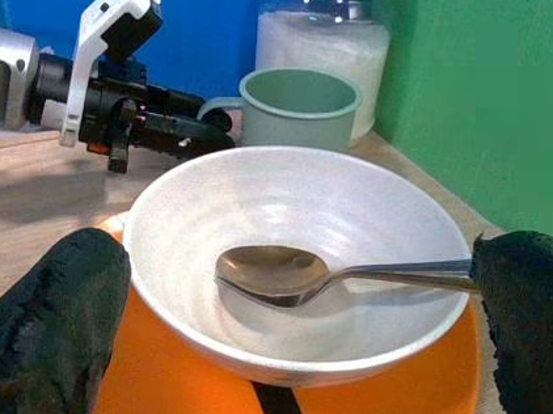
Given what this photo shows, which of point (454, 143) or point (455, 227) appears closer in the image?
point (455, 227)

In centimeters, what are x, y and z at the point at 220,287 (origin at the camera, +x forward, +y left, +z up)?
(29.3, 3.1, -4.5)

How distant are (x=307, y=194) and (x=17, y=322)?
0.836ft

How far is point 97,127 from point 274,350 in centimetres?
18.0

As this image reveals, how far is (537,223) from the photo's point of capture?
37.0 centimetres

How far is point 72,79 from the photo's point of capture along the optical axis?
313 mm

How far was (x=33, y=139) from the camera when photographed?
17.68 inches

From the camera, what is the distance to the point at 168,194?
0.935 feet

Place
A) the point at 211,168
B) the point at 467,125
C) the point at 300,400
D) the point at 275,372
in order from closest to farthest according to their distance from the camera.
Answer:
the point at 275,372 → the point at 300,400 → the point at 211,168 → the point at 467,125

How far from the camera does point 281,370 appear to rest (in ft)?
0.611

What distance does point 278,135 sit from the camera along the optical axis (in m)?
0.351

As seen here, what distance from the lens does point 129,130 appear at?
1.112 feet

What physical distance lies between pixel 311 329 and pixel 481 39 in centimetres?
24.5

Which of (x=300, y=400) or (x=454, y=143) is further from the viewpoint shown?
(x=454, y=143)

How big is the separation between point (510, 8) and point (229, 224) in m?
0.235

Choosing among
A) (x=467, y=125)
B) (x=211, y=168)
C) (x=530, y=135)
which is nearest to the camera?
(x=211, y=168)

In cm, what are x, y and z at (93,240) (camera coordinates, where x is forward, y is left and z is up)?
(9.3, 3.2, -0.6)

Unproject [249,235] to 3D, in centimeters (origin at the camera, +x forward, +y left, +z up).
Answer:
(31.4, 1.6, -1.7)

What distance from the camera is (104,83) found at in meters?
0.327

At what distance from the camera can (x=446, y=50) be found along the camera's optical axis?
409 mm

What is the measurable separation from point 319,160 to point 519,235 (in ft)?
0.745

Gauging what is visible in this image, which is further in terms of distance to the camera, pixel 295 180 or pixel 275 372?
pixel 295 180

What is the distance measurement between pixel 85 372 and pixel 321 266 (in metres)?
0.205
